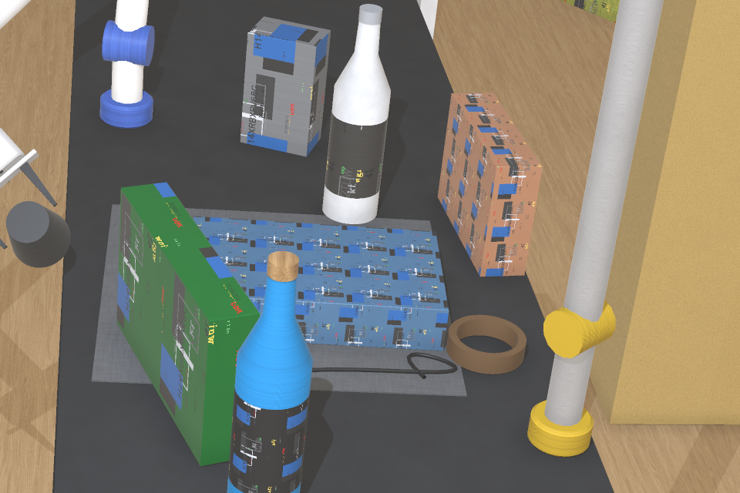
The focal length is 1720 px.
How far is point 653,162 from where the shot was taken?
3.25m

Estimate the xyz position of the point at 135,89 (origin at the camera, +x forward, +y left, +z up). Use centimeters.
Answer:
(252.8, 34.5, 23.1)

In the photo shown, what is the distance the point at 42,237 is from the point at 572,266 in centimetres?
63.7

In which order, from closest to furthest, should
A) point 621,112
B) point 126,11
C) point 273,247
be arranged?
point 621,112 < point 273,247 < point 126,11

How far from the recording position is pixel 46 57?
4.77 metres

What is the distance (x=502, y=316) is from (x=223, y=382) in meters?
0.50

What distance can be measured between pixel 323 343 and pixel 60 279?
1.80 metres

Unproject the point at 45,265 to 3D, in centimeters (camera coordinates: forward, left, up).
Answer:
(210.5, 39.8, -2.3)

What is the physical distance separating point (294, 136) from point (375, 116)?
0.26 m

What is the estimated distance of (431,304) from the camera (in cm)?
207.3

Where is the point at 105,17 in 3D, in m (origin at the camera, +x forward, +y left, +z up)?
(2.896, 0.446, 0.386)

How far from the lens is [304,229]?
2.20m

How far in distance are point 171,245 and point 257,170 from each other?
59.6 cm

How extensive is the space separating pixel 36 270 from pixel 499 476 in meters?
2.10

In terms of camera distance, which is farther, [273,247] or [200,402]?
[273,247]

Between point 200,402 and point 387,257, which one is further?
point 387,257

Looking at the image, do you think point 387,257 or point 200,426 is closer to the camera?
point 200,426

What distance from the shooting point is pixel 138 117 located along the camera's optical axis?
253.4cm

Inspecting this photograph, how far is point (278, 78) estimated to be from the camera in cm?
247.2

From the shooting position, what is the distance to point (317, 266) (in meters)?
2.13

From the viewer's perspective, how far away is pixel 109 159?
2450mm

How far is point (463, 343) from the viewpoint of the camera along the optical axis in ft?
6.96

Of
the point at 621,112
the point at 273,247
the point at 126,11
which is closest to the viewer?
the point at 621,112
